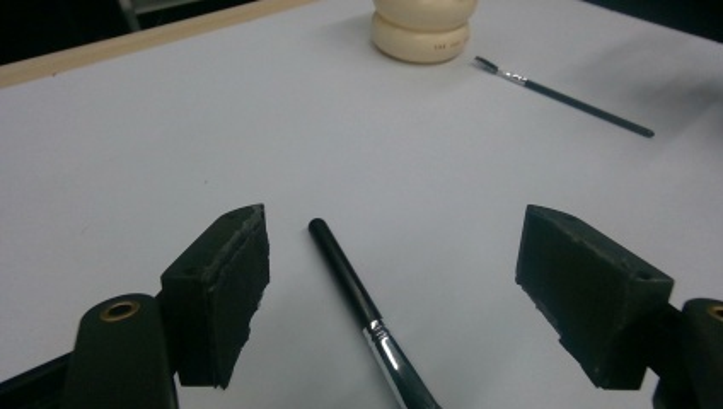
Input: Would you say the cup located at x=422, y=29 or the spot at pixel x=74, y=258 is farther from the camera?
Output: The cup located at x=422, y=29.
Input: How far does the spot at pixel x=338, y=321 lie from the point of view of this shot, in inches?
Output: Roughly 7.5 inches.
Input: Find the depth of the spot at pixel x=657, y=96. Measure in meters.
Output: Roughly 0.350 meters.
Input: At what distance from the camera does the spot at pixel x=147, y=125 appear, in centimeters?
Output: Roughly 28.7 centimeters.
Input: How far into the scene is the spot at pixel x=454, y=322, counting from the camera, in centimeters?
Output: Roughly 19.2 centimeters.
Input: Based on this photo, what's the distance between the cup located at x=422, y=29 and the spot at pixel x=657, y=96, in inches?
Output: Roughly 9.2 inches.
